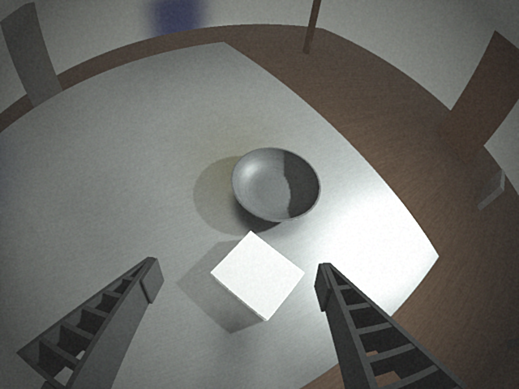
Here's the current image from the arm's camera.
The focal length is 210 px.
Should the hand be moved left or right to match up with the bowl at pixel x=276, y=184?
Right.
Compute the distance between the fingertips and the box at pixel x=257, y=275. Roughly is fine.
188 mm.
Want to know: the spot at pixel x=140, y=190 or the spot at pixel x=239, y=279, nearer the gripper tips?
The spot at pixel x=239, y=279.
I need to center on the spot at pixel x=287, y=301. Shift left or right?
Right.
Depth to the bowl, please. Roughly is fine.
375 mm.
I'd like the distance from the camera to the spot at pixel x=287, y=301. Roughly is fine.
269 mm.
